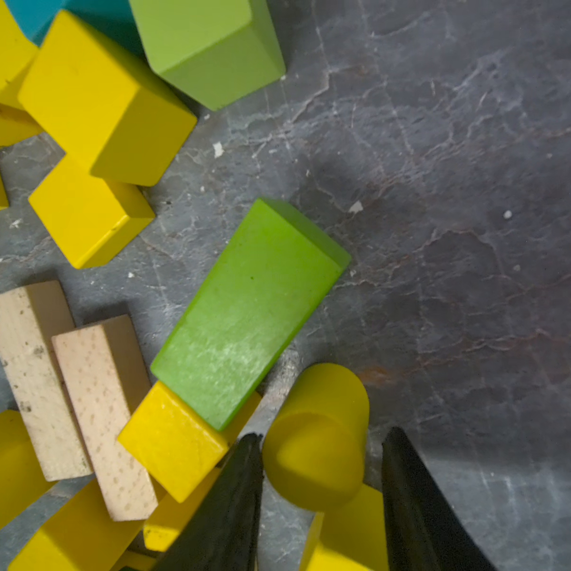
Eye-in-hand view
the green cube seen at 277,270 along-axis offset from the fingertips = 1.5 centimetres
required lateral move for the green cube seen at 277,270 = left
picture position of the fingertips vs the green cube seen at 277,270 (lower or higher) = lower
